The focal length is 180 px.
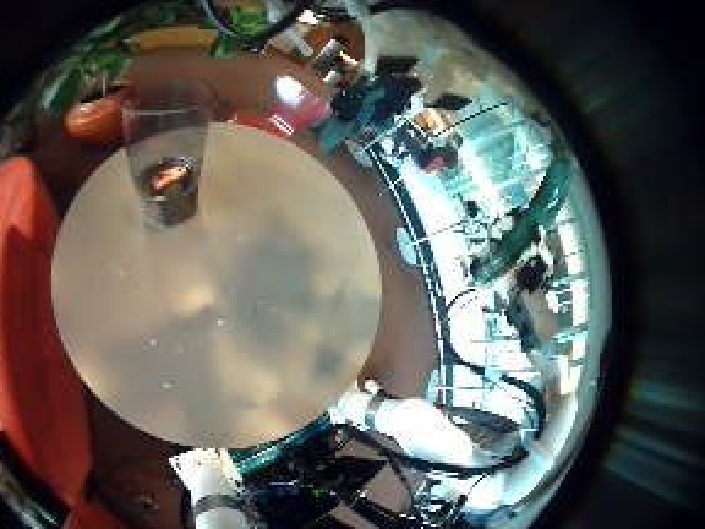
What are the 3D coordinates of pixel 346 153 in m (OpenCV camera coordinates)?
(0.019, -1.743, 2.791)

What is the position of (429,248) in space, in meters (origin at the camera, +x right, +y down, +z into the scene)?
(1.253, -0.284, 3.083)

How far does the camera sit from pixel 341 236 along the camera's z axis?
23.45 inches

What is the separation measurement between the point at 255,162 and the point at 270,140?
15.1cm

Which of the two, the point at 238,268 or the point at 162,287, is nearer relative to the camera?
the point at 162,287

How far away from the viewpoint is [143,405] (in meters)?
0.100

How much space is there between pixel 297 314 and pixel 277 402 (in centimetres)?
20.4

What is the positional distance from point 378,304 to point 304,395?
0.379 meters

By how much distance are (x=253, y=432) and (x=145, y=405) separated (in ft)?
0.726

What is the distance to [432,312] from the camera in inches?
122.30

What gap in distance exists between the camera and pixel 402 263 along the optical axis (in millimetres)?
2727

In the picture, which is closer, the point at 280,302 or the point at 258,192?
the point at 280,302

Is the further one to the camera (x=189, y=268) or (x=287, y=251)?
(x=287, y=251)

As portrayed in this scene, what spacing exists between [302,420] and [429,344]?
2.913 meters

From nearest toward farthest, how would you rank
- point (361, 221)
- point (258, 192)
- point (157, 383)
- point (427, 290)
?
point (157, 383) → point (258, 192) → point (361, 221) → point (427, 290)

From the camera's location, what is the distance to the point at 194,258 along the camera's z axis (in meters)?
0.262

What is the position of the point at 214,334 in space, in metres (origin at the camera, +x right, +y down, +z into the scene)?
(-0.241, 0.120, 0.245)

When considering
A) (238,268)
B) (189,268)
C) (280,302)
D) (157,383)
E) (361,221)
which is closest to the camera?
(157,383)

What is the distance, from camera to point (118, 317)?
0.404ft

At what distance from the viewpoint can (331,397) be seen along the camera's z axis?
1.282ft

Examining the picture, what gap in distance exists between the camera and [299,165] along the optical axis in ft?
1.903

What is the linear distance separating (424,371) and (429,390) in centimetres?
37.4

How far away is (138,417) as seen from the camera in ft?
0.267
